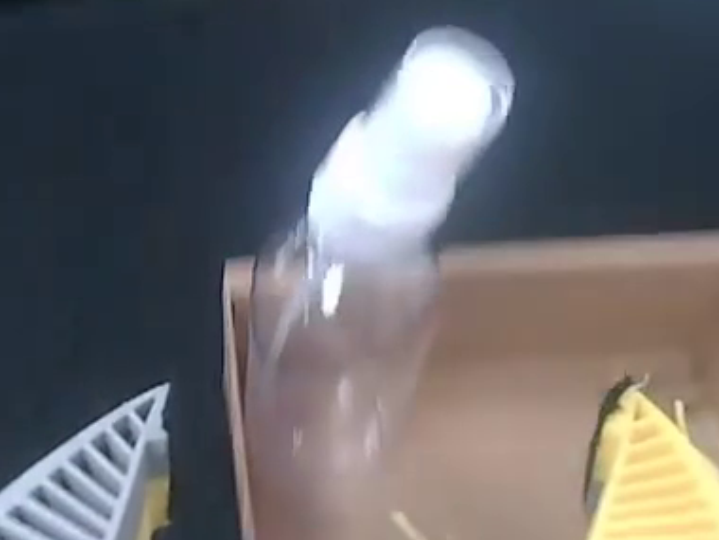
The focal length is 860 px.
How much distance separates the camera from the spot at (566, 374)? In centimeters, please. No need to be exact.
28 centimeters.
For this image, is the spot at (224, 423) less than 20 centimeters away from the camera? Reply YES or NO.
NO.
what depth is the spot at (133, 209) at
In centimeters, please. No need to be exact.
30 centimeters.
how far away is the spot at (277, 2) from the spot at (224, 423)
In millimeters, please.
207 millimeters.
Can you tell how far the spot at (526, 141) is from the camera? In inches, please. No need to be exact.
14 inches.
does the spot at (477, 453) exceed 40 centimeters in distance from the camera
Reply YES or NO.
NO.
